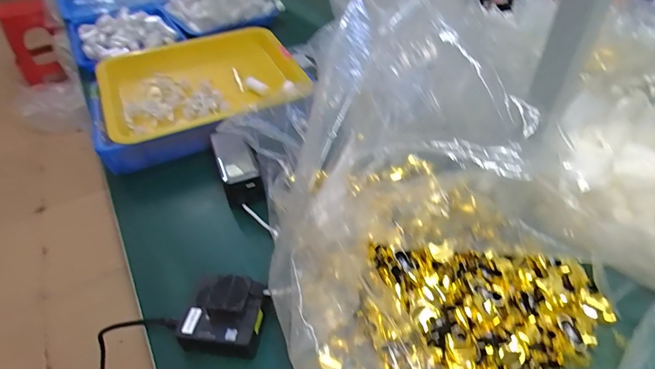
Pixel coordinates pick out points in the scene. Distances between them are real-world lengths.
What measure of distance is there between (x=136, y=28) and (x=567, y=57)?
1015 millimetres

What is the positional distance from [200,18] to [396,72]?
0.687 meters

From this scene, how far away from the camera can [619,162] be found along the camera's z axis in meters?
0.406

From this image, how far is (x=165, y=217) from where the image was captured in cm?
56.0

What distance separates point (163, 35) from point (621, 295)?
1.066m

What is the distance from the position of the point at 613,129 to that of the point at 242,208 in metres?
0.458

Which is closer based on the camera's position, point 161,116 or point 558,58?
point 558,58

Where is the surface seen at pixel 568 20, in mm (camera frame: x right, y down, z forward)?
(212, -144, 330)

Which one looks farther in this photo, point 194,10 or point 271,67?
point 194,10

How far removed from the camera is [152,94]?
0.682 m

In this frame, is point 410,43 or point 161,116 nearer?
point 410,43

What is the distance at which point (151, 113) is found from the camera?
2.072ft

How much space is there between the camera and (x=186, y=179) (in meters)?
0.589

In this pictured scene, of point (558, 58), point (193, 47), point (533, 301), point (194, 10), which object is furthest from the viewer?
point (194, 10)

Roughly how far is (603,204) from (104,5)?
1423mm

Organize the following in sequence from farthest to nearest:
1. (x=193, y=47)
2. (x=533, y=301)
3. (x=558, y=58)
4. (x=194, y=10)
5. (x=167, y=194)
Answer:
(x=194, y=10), (x=193, y=47), (x=167, y=194), (x=533, y=301), (x=558, y=58)

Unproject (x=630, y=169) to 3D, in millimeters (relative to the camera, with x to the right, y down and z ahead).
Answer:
(324, -16, 401)

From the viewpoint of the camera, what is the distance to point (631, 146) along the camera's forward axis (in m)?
0.410

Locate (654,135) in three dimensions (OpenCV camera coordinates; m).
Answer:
(0.362, -0.054, 0.414)

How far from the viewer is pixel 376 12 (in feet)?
1.184

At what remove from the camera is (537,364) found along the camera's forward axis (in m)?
0.347

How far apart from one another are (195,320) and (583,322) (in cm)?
39.2

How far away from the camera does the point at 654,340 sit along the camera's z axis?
289 mm
